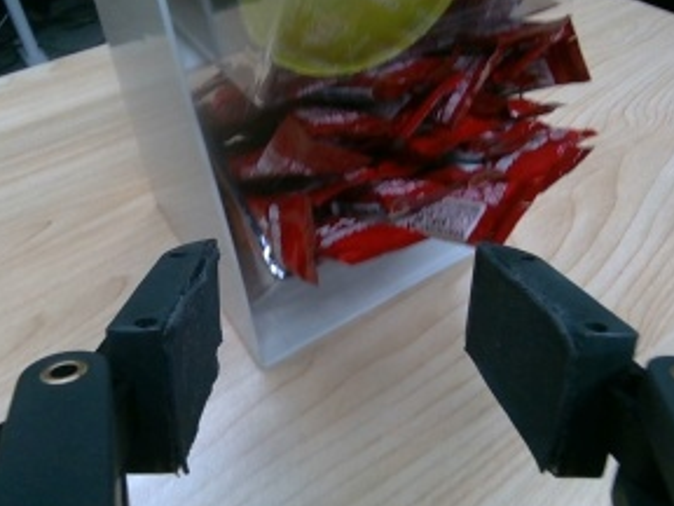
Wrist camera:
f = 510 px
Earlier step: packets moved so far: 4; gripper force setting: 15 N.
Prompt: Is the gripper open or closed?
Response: The gripper is open.

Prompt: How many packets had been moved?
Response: 4 packets

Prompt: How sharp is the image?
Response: Somewhat soft and slightly blurry.

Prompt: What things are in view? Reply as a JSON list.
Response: ["red packets", "pale open-sided container", "yellow-green round object", "wooden surface", "black gripper fingers"]

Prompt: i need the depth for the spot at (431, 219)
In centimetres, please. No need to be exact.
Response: about 16 cm

